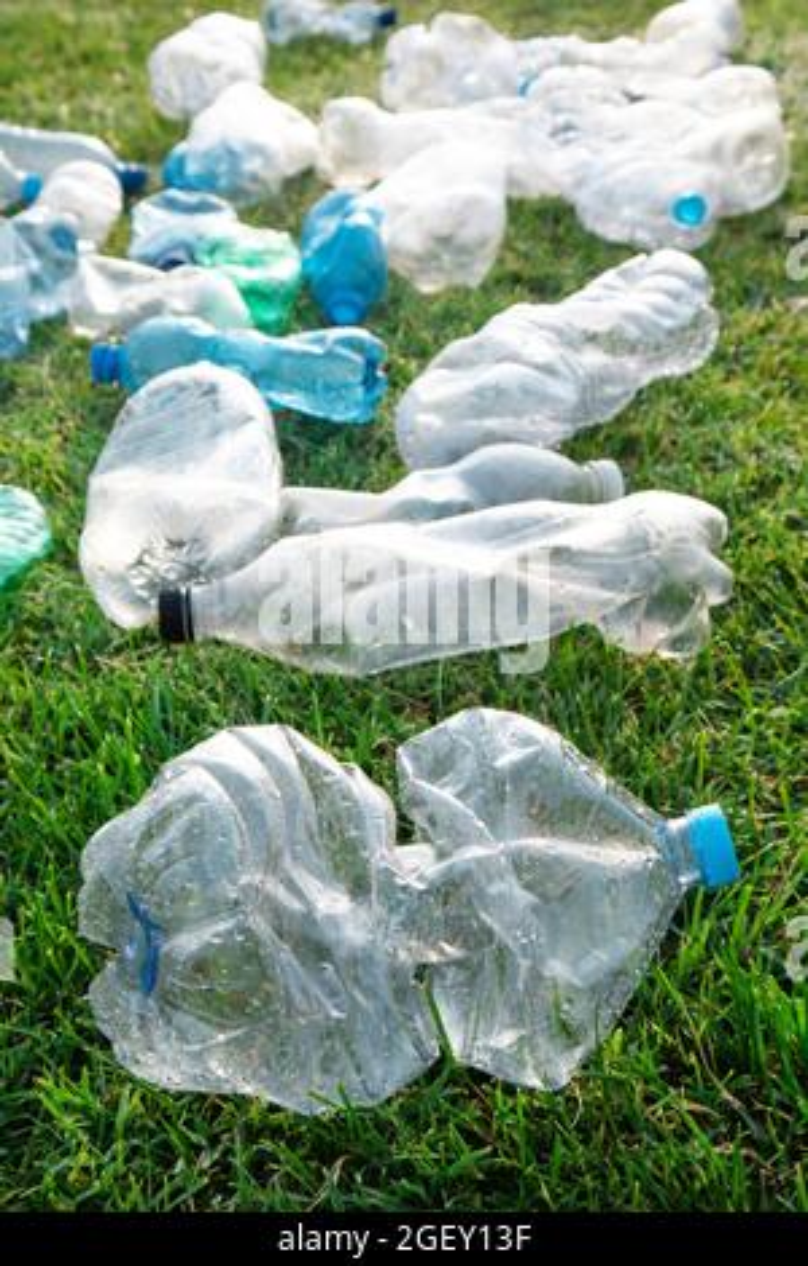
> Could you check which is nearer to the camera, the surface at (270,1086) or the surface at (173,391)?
the surface at (270,1086)
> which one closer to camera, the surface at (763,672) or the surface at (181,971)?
the surface at (181,971)
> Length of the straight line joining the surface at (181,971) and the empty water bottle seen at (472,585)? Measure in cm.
27.7 centimeters
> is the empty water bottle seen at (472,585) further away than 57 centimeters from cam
yes
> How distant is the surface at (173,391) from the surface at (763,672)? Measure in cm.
39.2 centimeters
